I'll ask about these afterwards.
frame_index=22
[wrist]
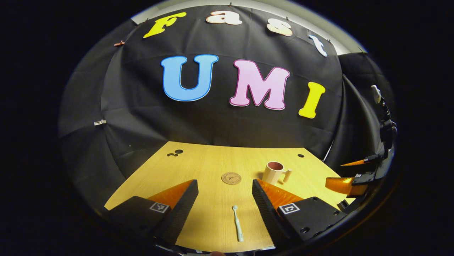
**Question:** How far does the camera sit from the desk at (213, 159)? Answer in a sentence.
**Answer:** Its depth is about 61 centimeters.

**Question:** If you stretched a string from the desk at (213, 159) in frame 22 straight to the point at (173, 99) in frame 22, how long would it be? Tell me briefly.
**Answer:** Around 46 centimeters, point to point.

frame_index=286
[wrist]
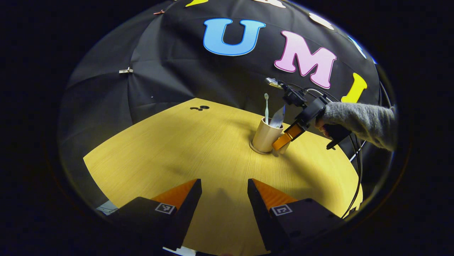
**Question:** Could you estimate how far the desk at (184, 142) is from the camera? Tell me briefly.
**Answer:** Depth: 32 centimeters.

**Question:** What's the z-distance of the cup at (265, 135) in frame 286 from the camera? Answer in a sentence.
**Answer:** The depth is 33 centimeters.

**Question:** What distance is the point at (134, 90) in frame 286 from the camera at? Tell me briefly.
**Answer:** Estimated at 47 centimeters.

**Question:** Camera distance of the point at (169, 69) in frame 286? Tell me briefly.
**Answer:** Estimated at 54 centimeters.

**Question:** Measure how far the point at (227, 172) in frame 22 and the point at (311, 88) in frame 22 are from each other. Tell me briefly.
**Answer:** Straight line: 83 centimeters.

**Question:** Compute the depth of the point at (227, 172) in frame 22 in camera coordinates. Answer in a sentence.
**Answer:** It's 51 centimeters away.

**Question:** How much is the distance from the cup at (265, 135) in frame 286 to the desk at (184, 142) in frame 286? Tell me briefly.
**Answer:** Approximately 24 centimeters.

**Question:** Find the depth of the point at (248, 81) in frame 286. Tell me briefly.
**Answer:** Estimated at 56 centimeters.

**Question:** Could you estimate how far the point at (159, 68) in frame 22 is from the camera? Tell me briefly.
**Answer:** 49 centimeters, roughly.

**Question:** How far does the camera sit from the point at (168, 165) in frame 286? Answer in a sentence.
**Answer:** The point at (168, 165) in frame 286 sits about 23 centimeters away.

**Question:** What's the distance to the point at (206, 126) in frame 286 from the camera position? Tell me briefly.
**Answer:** Roughly 43 centimeters from the viewpoint.

